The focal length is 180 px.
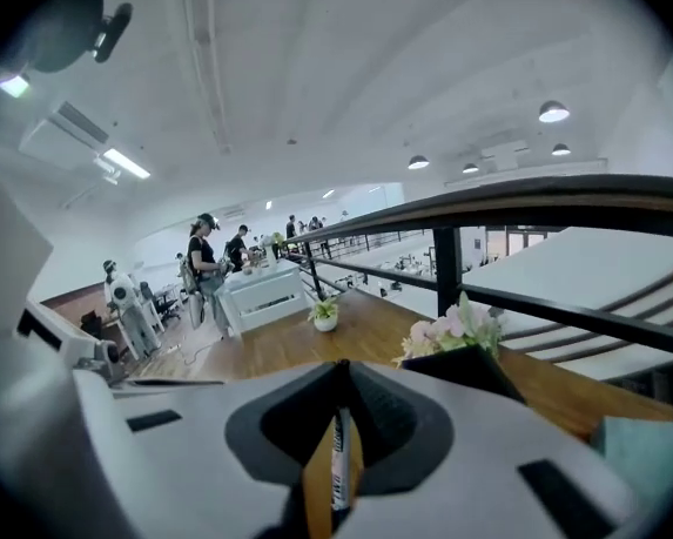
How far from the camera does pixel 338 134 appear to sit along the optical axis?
3.640m

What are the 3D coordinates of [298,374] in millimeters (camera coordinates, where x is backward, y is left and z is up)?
(-86, 21, -56)

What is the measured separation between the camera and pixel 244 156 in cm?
330.2

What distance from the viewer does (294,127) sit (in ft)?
10.403

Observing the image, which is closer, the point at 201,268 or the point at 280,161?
the point at 201,268

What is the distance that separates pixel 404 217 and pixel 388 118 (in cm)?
440.2

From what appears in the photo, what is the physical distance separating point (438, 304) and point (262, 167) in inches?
171.13

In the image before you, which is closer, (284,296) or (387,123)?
(284,296)

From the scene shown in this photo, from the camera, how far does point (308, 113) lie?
112.30 inches

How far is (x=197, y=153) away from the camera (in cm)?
284.7

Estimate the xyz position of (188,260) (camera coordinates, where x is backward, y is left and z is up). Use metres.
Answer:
(-1.502, 1.498, 0.104)

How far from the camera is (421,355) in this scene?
0.826 ft

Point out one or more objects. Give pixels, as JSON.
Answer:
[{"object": "marker", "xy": [340, 456]}]

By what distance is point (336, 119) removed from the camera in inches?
124.27

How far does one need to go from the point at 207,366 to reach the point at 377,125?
4.960 m

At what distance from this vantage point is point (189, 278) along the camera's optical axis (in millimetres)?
1519

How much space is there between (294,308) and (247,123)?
3.808 metres
